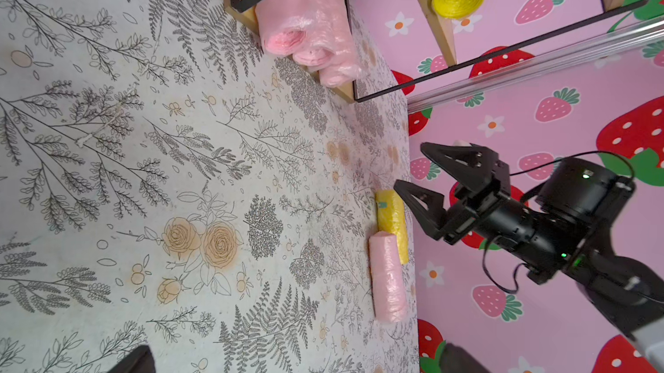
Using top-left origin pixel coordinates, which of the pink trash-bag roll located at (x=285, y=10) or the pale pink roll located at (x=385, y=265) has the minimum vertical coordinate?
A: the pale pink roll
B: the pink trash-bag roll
B: the pink trash-bag roll
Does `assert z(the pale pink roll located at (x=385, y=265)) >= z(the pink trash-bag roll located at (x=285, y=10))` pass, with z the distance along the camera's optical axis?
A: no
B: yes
B: yes
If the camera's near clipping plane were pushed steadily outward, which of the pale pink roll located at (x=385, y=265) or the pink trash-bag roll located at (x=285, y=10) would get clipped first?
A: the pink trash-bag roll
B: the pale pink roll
A: the pink trash-bag roll
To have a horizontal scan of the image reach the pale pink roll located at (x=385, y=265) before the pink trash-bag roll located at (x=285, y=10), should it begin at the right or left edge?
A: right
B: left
A: right
